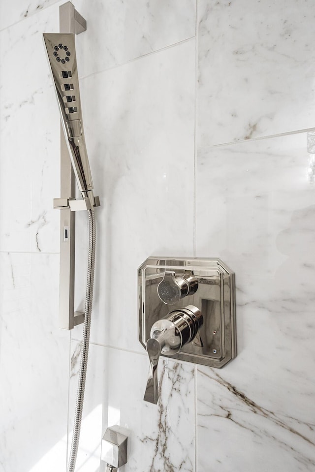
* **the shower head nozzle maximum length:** 236 millimeters
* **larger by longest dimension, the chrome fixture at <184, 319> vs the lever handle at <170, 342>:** the chrome fixture
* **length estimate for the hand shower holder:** 75 millimeters
